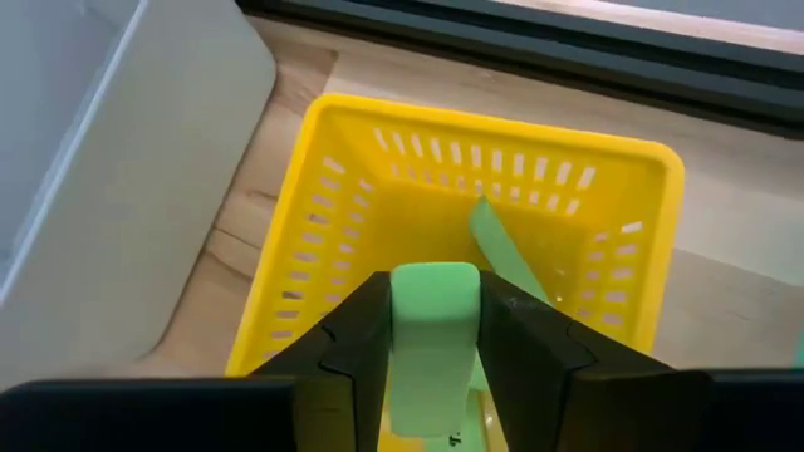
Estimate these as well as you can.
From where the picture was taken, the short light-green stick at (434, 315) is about 94 mm away.
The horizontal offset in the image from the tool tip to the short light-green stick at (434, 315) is 3 mm left.
